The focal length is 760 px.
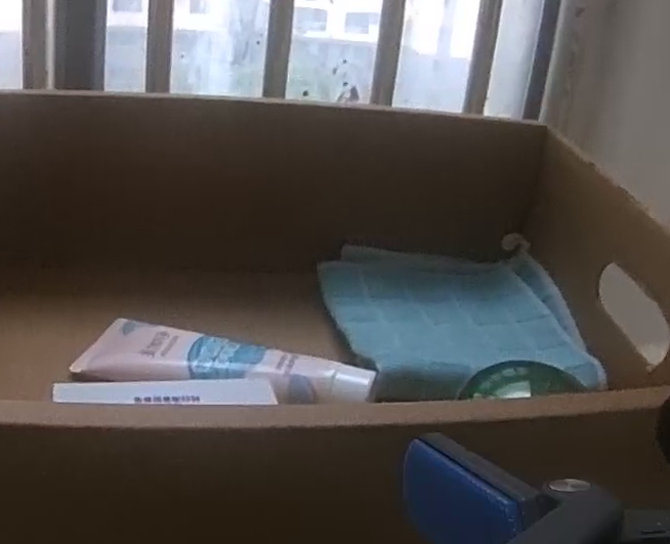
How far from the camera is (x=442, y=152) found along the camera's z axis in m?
0.494

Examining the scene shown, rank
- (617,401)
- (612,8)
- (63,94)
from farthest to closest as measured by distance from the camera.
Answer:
(612,8), (63,94), (617,401)

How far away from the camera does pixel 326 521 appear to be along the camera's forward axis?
0.227 metres

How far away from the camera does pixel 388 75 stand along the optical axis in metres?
0.810

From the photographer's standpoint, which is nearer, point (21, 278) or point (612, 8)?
point (21, 278)

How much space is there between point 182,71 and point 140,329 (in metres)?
0.417

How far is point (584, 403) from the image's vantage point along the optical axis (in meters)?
0.227

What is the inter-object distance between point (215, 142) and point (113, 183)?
0.216 ft

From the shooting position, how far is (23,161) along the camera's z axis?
0.418 m

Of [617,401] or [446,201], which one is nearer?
[617,401]

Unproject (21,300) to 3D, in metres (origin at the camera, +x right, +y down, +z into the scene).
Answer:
(-0.189, 0.018, 0.436)

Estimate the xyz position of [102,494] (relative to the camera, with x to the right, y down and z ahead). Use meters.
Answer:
(-0.063, 0.062, 0.200)

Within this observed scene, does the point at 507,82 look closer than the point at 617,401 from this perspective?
No

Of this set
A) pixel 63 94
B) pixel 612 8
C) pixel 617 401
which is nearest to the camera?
pixel 617 401

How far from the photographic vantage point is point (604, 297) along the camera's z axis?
1.582 feet

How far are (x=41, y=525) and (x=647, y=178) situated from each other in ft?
2.734

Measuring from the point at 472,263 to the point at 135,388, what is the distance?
26.7cm

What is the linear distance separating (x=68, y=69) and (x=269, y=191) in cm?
38.5

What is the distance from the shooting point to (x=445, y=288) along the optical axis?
0.516 meters

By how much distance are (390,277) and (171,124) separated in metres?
0.179

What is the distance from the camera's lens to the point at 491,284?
0.528m

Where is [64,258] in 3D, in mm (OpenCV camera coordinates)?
(-168, -8, 456)

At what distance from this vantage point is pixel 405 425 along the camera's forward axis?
211 millimetres
